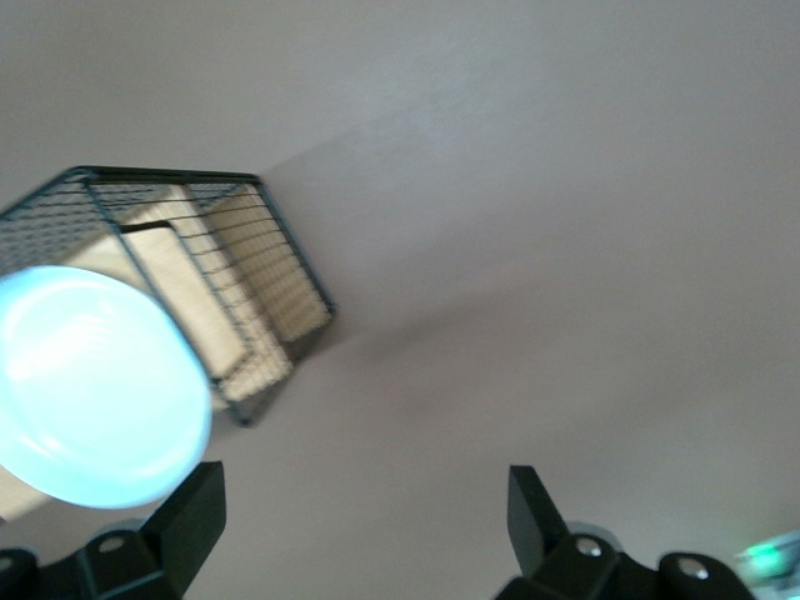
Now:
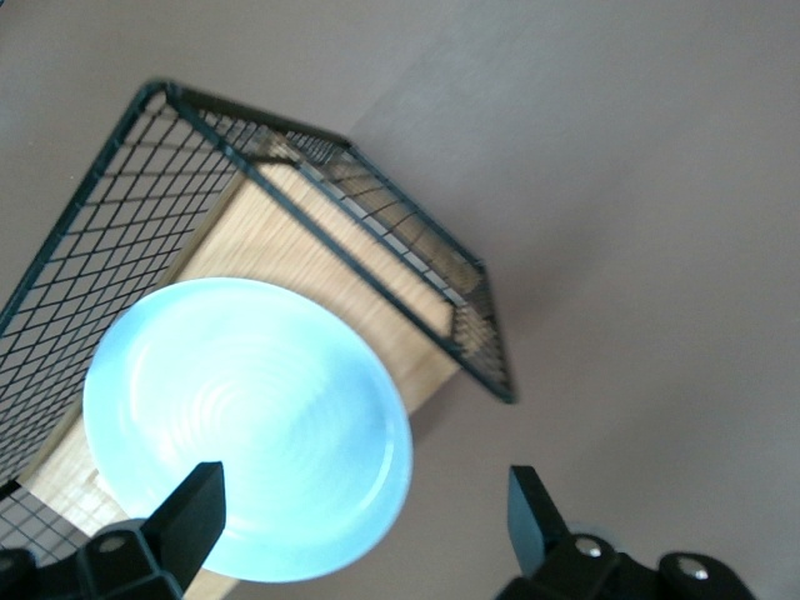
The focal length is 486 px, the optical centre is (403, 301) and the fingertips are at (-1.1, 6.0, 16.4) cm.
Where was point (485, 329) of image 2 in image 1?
[277, 369]
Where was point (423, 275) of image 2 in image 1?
[238, 325]
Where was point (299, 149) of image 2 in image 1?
[193, 198]
